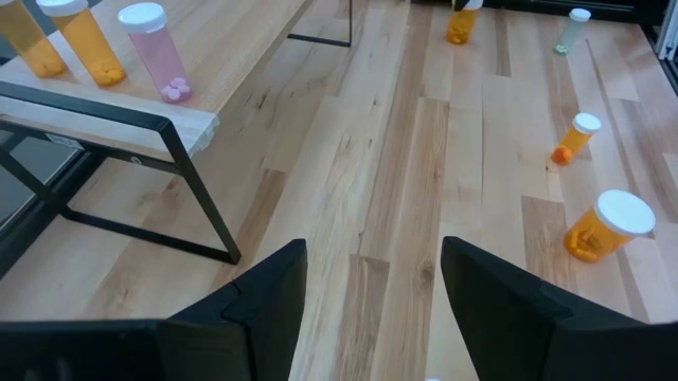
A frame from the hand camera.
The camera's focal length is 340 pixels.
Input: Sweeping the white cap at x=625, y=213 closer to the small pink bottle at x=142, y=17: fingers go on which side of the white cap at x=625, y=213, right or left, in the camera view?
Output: right
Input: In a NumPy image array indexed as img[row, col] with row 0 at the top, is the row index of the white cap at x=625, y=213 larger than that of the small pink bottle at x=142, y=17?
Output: yes
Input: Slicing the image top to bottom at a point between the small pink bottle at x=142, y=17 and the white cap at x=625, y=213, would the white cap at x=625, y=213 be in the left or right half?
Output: right
